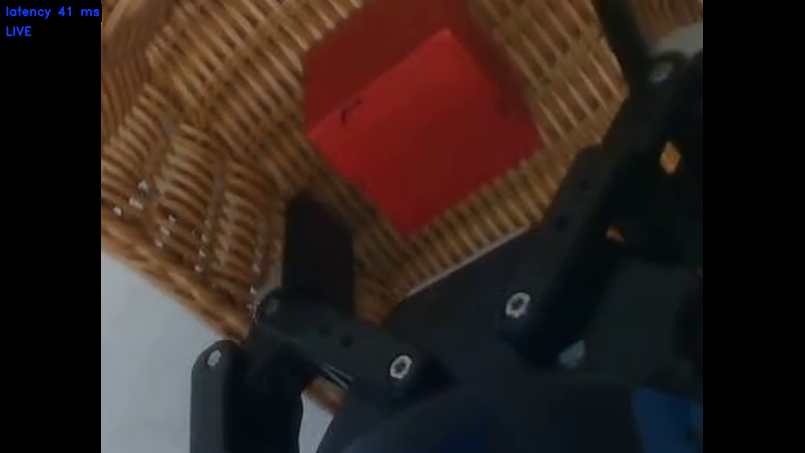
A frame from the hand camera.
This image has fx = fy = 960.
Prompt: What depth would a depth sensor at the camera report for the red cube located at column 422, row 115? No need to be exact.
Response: roughly 266 mm

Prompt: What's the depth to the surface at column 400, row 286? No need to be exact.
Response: roughly 377 mm

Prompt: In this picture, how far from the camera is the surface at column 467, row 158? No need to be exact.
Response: roughly 275 mm

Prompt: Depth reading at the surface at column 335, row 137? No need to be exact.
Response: roughly 269 mm

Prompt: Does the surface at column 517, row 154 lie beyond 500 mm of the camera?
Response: no

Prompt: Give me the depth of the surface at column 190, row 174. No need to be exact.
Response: roughly 317 mm

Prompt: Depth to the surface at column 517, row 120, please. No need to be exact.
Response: roughly 270 mm

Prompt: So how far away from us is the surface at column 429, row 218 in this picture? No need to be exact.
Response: roughly 288 mm

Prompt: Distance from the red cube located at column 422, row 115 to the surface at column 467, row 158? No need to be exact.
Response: roughly 19 mm

